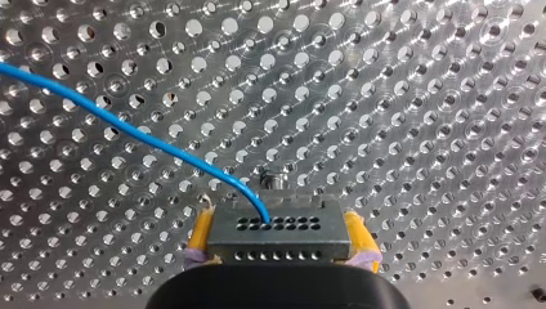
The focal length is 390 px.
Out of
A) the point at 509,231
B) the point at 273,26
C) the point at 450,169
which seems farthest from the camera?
the point at 509,231

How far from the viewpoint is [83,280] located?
11.59 inches

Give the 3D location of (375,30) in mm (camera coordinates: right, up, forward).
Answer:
(57, 76, 220)

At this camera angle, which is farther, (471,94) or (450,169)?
(450,169)

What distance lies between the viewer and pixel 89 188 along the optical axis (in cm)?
26.0

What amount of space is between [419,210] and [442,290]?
0.265 ft

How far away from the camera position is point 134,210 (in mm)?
269

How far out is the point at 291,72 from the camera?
0.230 m

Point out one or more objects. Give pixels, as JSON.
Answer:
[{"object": "connector", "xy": [277, 232]}]

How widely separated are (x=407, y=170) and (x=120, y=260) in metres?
0.216

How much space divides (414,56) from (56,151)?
0.748ft

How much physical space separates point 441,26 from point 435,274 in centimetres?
18.4

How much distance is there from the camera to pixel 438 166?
0.852ft

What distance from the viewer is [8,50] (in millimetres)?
220

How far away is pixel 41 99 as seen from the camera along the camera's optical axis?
23.3cm

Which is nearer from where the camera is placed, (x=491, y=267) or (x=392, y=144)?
(x=392, y=144)

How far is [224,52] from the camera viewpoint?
8.80 inches

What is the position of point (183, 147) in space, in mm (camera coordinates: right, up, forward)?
(-59, 12, 250)
